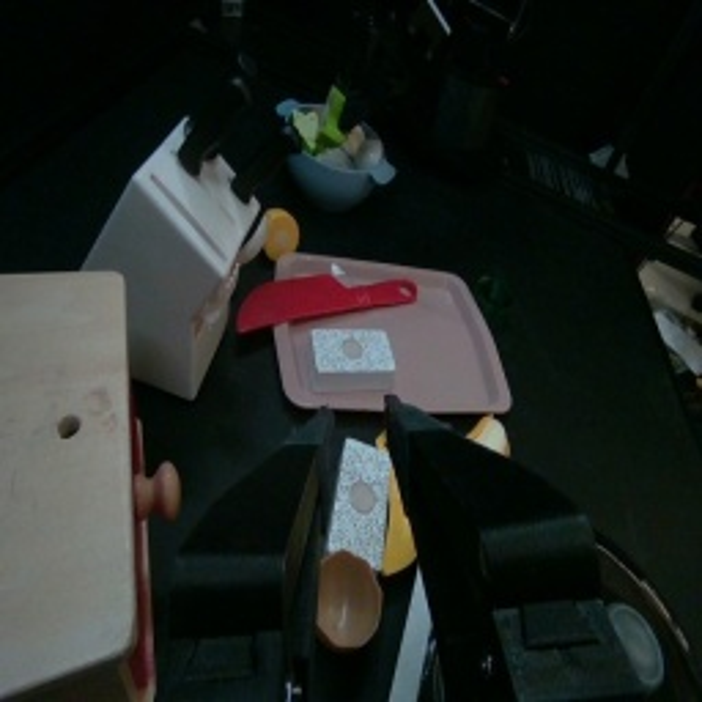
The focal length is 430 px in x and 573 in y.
### which is nearer, the surface at column 588, row 401 or the surface at column 445, row 190
The surface at column 588, row 401

### farther from camera: the surface at column 56, row 549 than the surface at column 371, row 467?
Nope

### what's the real distance the surface at column 445, row 190 to the surface at column 56, row 549
Measure in cm.
59.3 cm

